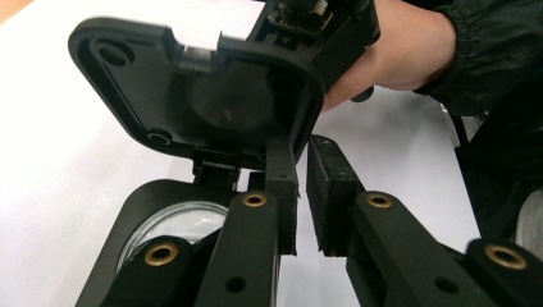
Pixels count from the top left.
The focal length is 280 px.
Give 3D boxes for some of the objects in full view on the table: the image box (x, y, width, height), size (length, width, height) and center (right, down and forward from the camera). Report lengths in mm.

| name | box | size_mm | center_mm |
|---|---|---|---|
| black plastic flip-lid container | [69, 18, 255, 151] | [86, 8, 150] | [-31, 9, 145] |

